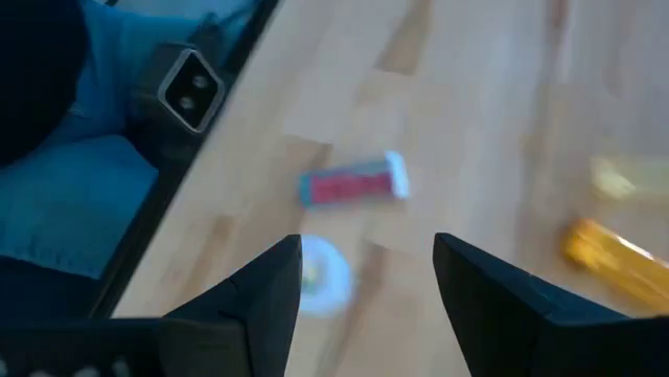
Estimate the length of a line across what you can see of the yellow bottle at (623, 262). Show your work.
Real span ≈ 2.3 cm
Opposite edges: (612, 282), (635, 245)
Apparent span = √((635 − 612)² + (282 − 245)²) = 44 px
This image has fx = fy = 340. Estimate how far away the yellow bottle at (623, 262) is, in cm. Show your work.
Depth = focal length × real span ÷ apparent span = 340 × 2.3 ÷ 44 = 17.8 cm
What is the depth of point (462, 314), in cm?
8.7
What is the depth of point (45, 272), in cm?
48.2
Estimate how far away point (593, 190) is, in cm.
20.1
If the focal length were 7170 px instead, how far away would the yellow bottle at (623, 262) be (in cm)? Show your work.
Depth = focal length × real span ÷ apparent span = 7170 × 2.3 ÷ 44 = 374.8 cm
